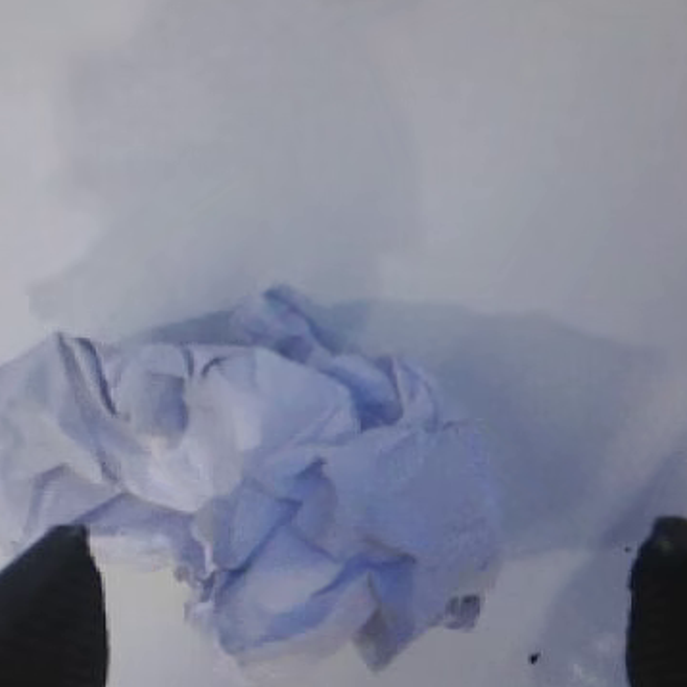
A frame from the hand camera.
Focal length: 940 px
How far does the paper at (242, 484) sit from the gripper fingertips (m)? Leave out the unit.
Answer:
0.02
